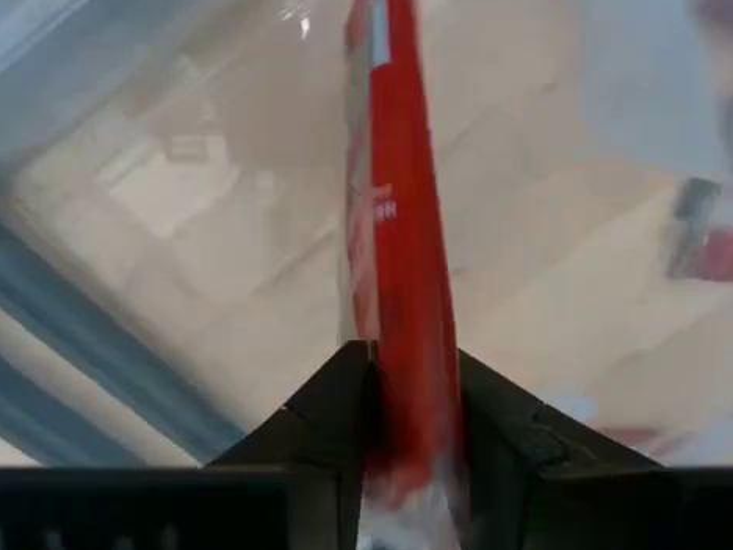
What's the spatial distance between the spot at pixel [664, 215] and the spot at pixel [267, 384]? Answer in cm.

Estimated: 23.3 centimeters.

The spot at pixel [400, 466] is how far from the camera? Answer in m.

Around 0.083 meters.

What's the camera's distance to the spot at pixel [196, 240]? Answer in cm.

I'd say 23.5 centimeters.

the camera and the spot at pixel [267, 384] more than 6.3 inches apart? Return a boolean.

true

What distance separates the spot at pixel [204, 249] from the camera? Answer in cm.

It's roughly 23.7 centimeters from the lens.

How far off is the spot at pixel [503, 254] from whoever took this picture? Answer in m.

Close to 0.268 meters.

